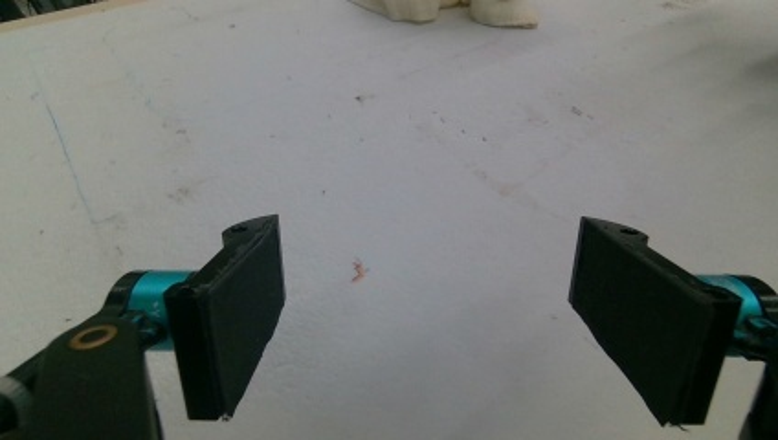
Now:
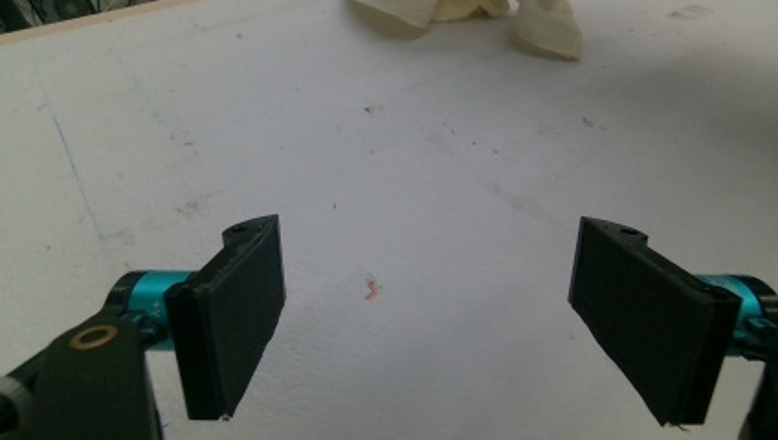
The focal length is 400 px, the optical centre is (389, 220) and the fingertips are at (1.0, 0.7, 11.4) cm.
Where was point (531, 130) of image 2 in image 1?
[520, 119]
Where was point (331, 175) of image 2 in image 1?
[320, 162]
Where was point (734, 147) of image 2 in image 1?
[723, 135]
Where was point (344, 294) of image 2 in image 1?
[331, 276]
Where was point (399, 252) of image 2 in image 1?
[386, 236]
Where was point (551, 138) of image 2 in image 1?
[539, 126]
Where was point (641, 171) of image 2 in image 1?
[629, 159]
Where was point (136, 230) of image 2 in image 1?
[128, 215]
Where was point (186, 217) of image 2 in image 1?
[177, 202]
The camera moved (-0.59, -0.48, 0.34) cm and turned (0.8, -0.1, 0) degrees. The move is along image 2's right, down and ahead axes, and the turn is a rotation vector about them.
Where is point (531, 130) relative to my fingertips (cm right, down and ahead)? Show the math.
In image 1: (520, 119)
Lens distortion: small
With the camera's turn undone = (520, 119) rotated by (-0.8, 0.1, 0) degrees = (520, 125)
Shift in x = 520 - 531 = -11 px
Pixels from centre = 520 - 389 = 131 px
Depth = (focal length · move right - pixels from centre · move ahead) / shift = (400 · (-0.59) - 131 · 0.34) / (-11) = (-236 - 44.54) / (-11) = -280.54 / (-11) = 25.5 cm
Right of the camera = (x - centre x) · depth / focal length = (531 - 389) · 25.5 / 400 = 9.1 cm
Down from the camera = (y - centre y) · depth / focal length = (130 - 220) · 25.5 / 400 = -5.7 cm
Offset = (right, down, depth) - fingertips = (9.1, -5.7, 25.5) - (1.0, 0.7, 11.4) = (8.1, -6.4, 14.1) cm
Would closing now pinch that exact spot? no
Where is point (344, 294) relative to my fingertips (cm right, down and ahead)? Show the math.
In image 1: (331, 276)
Lens distortion: small
With the camera's turn undone = (331, 276) rotated by (-0.8, 0.1, 0) degrees = (332, 282)
Shift in x = 332 - 344 = -12 px
Pixels from centre = 332 - 389 = -57 px
Depth = (focal length · move right - pixels from centre · move ahead) / shift = (400 · (-0.59) - (-57) · 0.34) / (-12) = (-236 - (-19.38)) / (-12) = -216.62 / (-12) = 18.1 cm
Right of the camera = (x - centre x) · depth / focal length = (344 - 389) · 18.1 / 400 = -2.0 cm
Down from the camera = (y - centre y) · depth / focal length = (294 - 220) · 18.1 / 400 = 3.3 cm
Offset = (right, down, depth) - fingertips = (-2.0, 3.3, 18.1) - (1.0, 0.7, 11.4) = (-3.0, 2.6, 6.7) cm
Would closing now pinch that exact spot? no
